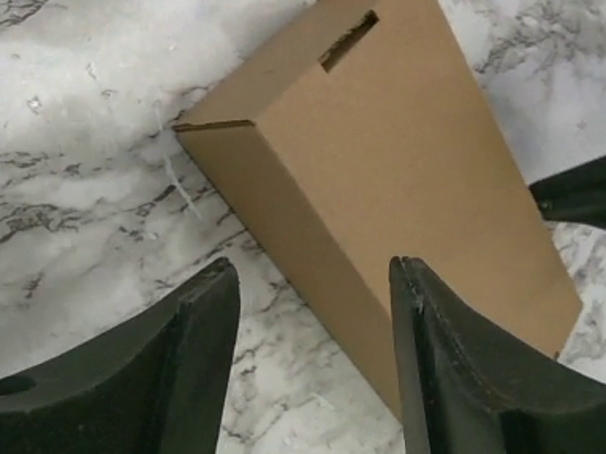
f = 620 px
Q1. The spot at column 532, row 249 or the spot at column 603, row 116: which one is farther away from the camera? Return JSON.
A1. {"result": "spot at column 603, row 116"}

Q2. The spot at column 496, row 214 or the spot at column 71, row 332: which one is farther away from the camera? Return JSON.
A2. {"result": "spot at column 496, row 214"}

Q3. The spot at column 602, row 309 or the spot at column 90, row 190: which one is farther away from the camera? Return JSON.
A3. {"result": "spot at column 602, row 309"}

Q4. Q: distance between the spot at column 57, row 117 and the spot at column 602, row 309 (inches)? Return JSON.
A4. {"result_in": 15.6}

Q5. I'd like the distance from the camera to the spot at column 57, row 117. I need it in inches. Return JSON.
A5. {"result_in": 7.4}

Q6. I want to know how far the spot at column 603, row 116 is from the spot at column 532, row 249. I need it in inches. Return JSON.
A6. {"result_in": 9.7}

